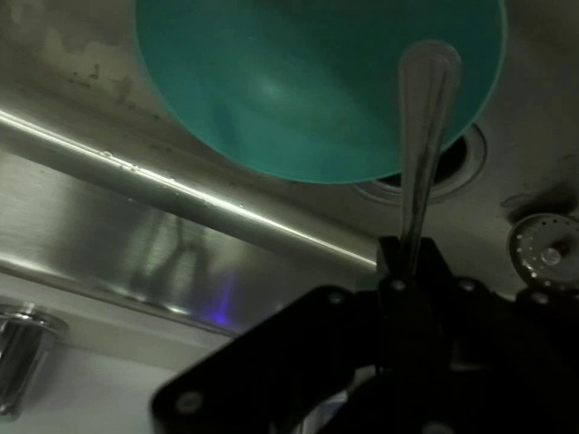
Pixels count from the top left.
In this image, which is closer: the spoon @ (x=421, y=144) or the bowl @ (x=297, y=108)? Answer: The spoon is closer.
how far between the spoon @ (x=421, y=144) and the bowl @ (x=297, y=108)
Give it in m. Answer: I'd say 0.178 metres.
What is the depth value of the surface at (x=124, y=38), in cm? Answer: That's 30.0 centimetres.
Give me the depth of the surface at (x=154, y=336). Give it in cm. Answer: Close to 69.4 centimetres.
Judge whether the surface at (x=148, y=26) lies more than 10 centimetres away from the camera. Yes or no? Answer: Yes
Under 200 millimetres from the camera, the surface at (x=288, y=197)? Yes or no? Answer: No
